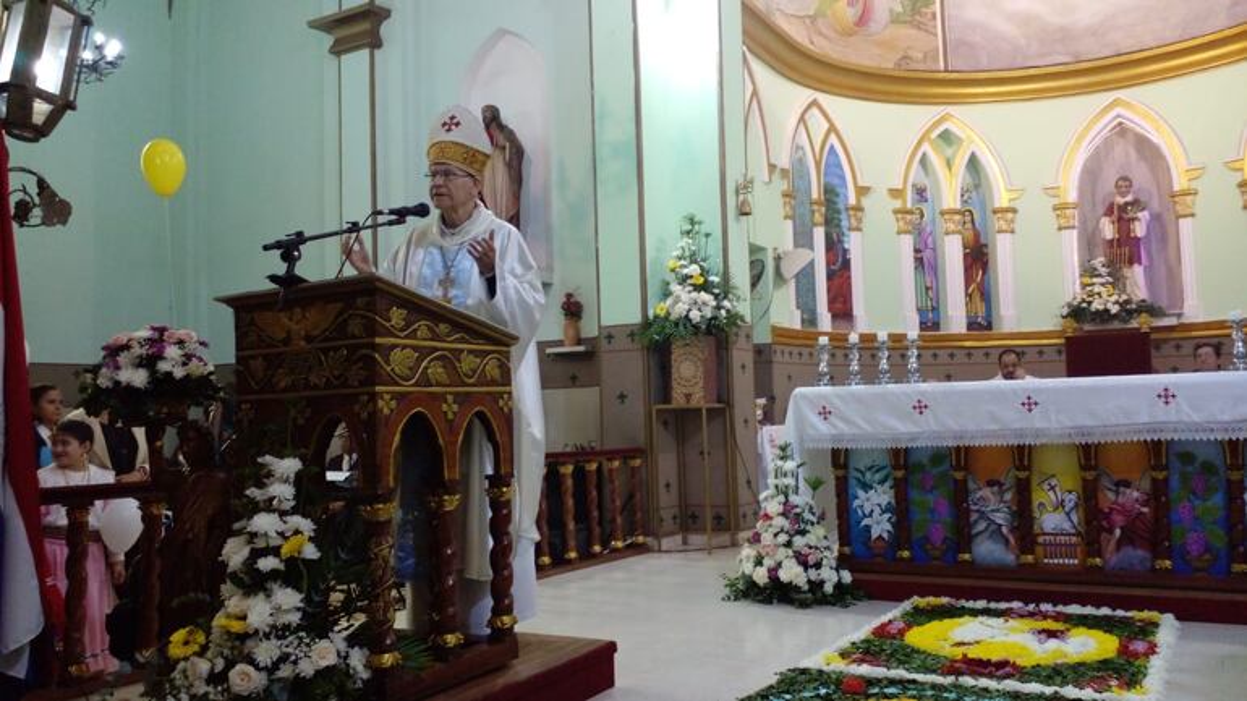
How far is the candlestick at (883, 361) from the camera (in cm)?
616.8
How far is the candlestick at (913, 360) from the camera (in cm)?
621.1
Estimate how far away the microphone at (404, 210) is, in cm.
296.3
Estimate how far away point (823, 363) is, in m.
6.238
